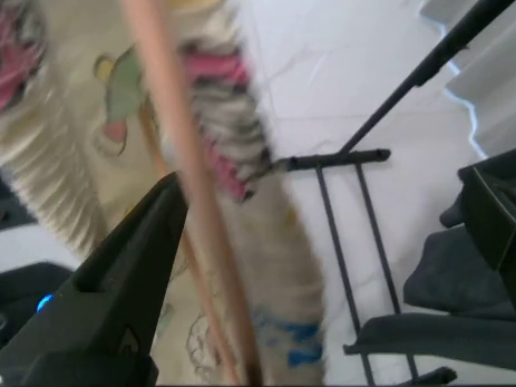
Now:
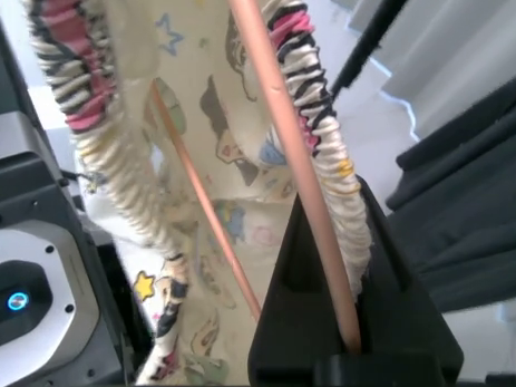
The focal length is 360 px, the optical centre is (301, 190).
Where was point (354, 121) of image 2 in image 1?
[412, 117]
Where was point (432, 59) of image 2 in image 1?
[510, 61]
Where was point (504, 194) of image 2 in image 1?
out of view
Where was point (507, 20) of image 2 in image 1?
out of view
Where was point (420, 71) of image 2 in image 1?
[493, 73]
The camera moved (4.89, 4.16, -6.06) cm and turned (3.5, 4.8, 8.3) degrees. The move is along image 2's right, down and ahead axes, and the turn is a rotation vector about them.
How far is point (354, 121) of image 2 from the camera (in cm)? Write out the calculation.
In image 1: (412, 117)
Lens distortion: small
Without the rotation = (412, 117) rotated by (-3.5, -4.8, -8.3) degrees = (369, 128)
Disparity in x = 369 - 354 = 15 px
Pixels from centre = 369 - 301 = 68 px
Depth = (focal length * move right - pixels from centre * move ahead) / disparity = (360 * 4.89 - 68 * (-6.06)) / 15 = (1760.4 - (-412.08)) / 15 = 2172.48 / 15 = 144.8 cm
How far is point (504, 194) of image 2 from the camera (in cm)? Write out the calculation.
In image 1: out of view, so can't triangulate
Depth ~ 48.6 cm
